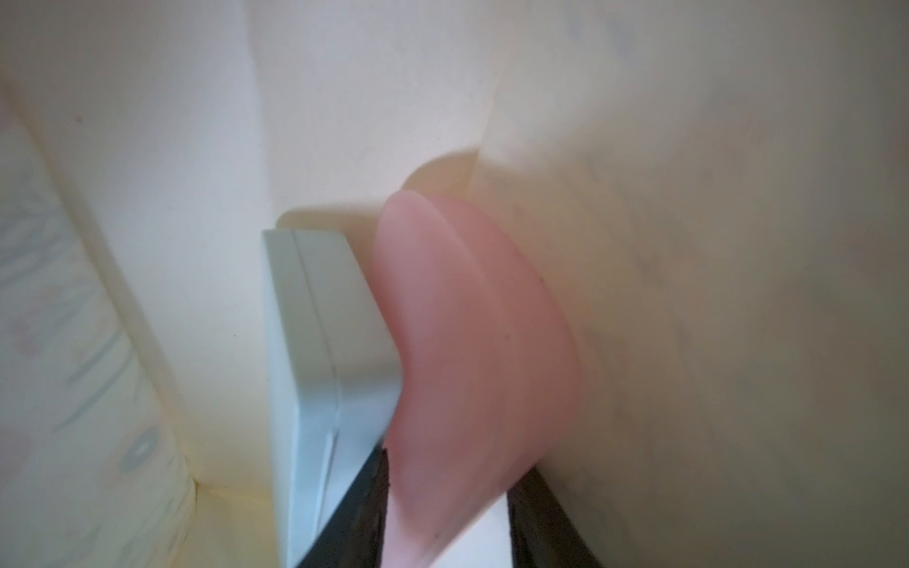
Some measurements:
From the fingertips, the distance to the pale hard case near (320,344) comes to 5.1 centimeters.
